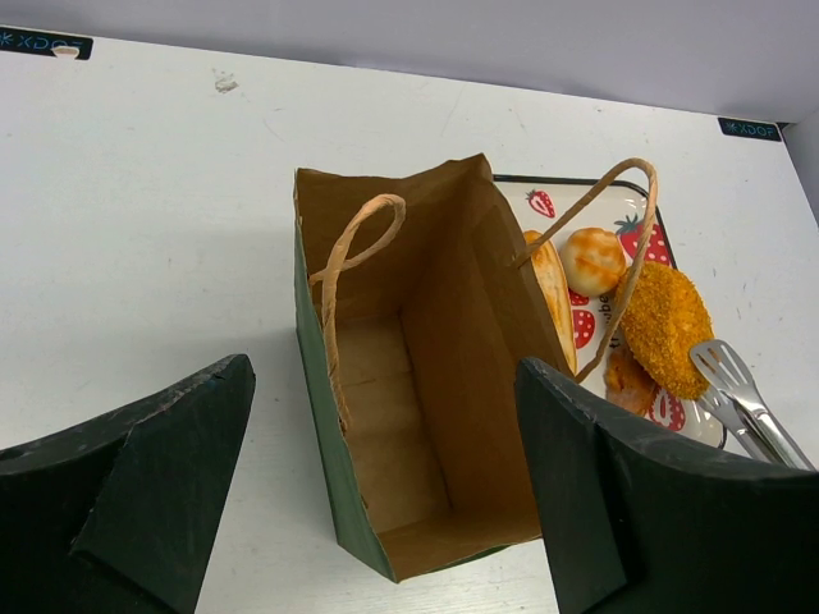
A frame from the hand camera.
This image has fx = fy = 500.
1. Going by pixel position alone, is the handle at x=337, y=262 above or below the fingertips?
In the camera image, the handle at x=337, y=262 is above the fingertips.
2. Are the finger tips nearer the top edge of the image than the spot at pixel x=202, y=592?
Yes.
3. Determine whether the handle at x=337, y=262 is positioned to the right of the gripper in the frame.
no
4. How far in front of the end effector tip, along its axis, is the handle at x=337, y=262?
The handle at x=337, y=262: 2.7 cm.
